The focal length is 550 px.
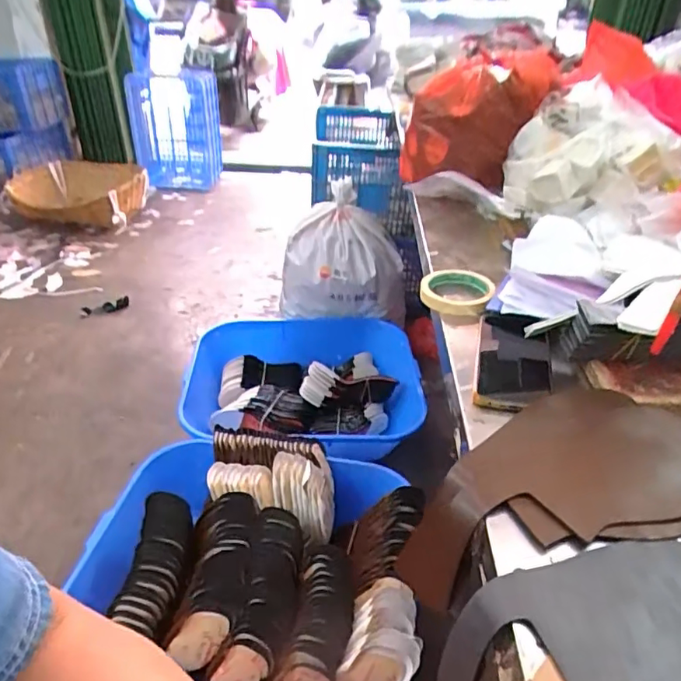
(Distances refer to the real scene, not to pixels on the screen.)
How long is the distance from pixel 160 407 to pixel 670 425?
139.0 cm

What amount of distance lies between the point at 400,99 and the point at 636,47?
2.828 ft

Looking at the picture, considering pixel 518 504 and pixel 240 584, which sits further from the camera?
pixel 240 584

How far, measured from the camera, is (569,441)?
46.1 cm

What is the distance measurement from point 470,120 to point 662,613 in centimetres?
80.6

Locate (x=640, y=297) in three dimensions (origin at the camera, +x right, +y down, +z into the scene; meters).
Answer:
(0.292, -0.042, 0.531)

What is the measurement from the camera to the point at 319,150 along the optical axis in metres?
1.610

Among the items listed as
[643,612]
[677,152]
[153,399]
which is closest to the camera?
[643,612]

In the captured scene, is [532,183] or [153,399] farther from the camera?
[153,399]

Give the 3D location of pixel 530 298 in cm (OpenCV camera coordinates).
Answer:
(22.7, -5.1, 65.4)

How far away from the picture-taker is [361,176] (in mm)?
2091

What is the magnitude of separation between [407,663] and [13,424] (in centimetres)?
127.7

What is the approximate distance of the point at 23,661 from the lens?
23.9 cm

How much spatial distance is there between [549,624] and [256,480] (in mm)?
763

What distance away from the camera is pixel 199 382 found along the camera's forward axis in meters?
1.536

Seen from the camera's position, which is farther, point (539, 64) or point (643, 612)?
point (539, 64)

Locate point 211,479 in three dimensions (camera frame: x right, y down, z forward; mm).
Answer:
(-249, 267, 1052)

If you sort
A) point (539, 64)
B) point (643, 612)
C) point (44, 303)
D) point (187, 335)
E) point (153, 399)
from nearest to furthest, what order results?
point (643, 612) → point (539, 64) → point (153, 399) → point (187, 335) → point (44, 303)

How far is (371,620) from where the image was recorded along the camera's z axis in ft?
2.749

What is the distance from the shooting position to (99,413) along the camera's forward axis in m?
1.518

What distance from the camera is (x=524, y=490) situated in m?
0.433

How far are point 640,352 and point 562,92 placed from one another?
1.967 ft

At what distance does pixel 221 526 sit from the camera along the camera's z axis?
0.978 meters
